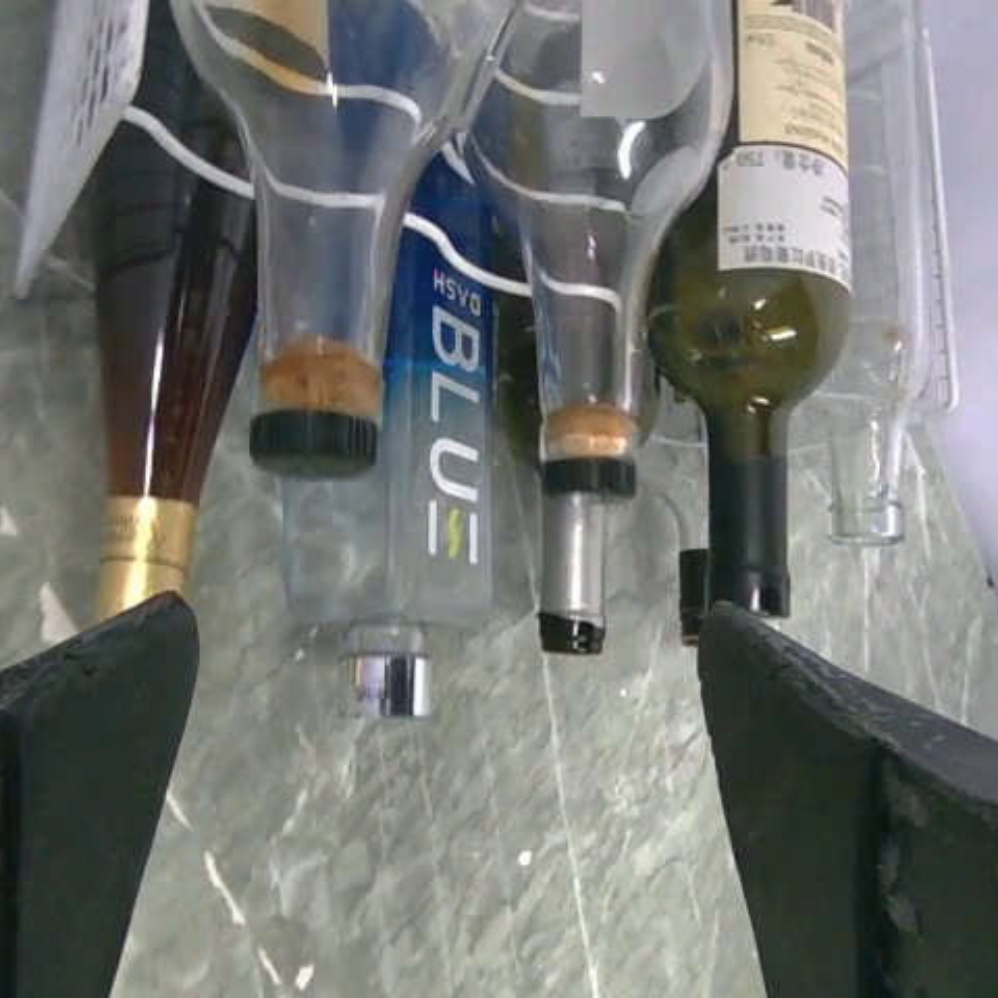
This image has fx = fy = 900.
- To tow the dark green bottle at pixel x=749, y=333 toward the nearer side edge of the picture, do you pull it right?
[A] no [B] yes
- B
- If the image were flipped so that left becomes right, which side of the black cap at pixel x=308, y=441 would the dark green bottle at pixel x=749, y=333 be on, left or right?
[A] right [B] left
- B
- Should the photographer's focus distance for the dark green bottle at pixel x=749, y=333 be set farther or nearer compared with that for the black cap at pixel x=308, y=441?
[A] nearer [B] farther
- B
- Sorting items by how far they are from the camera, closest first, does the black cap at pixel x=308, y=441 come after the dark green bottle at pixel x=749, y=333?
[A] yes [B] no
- B
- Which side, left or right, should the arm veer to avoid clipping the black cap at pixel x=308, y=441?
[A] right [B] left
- A
